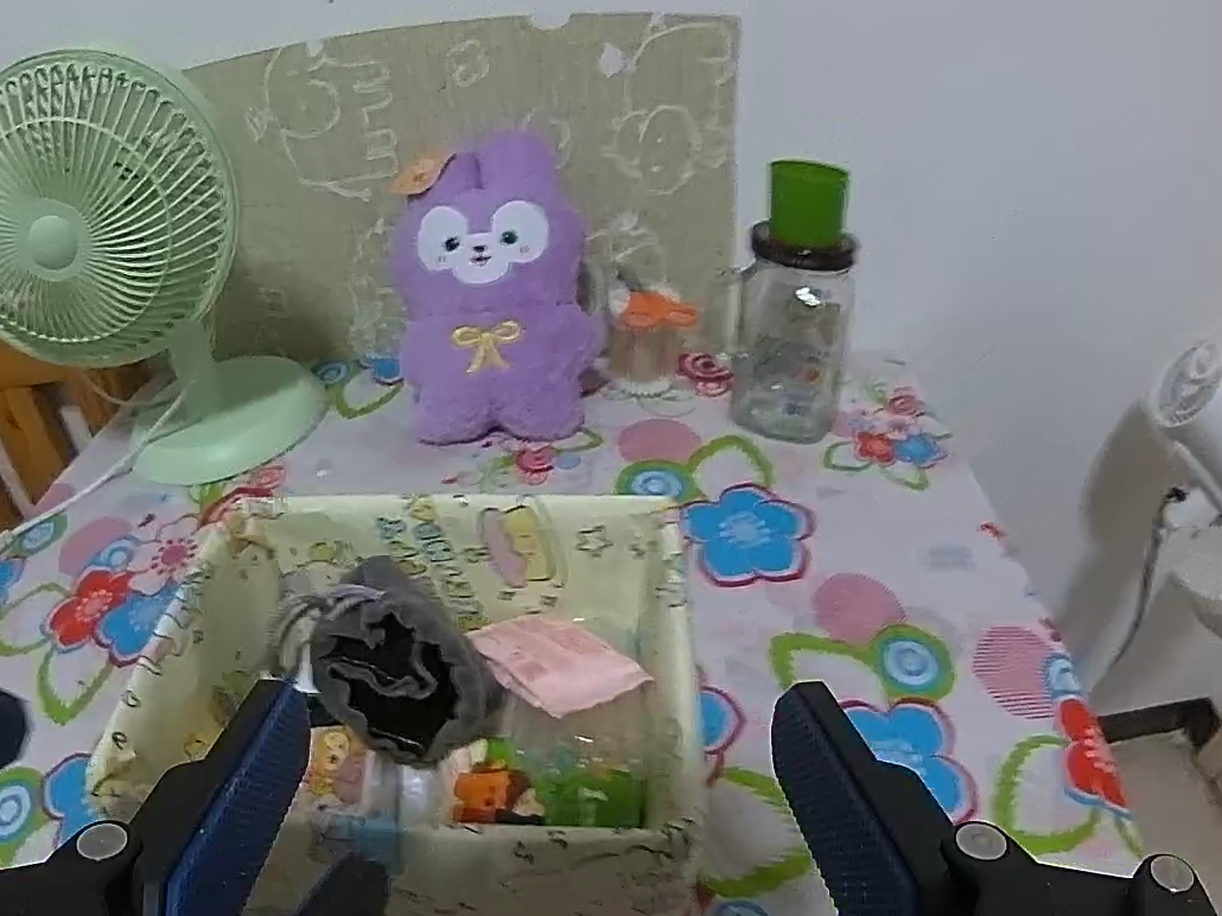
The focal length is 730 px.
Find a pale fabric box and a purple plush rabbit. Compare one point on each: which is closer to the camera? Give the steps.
Pale fabric box: at (545, 886), depth ≈ 18.7 cm
Purple plush rabbit: at (492, 305), depth ≈ 47.3 cm
Compare the depths: 18.7 < 47.3
Answer: pale fabric box
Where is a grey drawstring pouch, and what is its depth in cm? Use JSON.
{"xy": [402, 672], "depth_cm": 23.9}
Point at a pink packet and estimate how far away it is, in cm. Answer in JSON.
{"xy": [557, 659], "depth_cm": 25.9}
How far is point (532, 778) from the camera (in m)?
0.239
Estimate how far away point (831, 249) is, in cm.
41.3
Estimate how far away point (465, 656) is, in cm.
23.9
